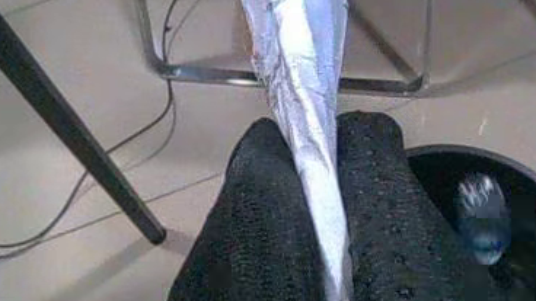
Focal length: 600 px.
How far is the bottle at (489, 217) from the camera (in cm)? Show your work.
Physical span: about 4.7 cm
Endpoints: (458, 221), (509, 216)
Apparent span = sqrt((509 - 458)^2 + (221 - 216)^2) = 51 px
Distance = focal length * physical span / apparent span = 600 * 4.7 / 51 = 55.3 cm
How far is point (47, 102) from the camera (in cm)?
53.5
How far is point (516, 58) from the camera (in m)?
0.91
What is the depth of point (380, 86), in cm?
91.3
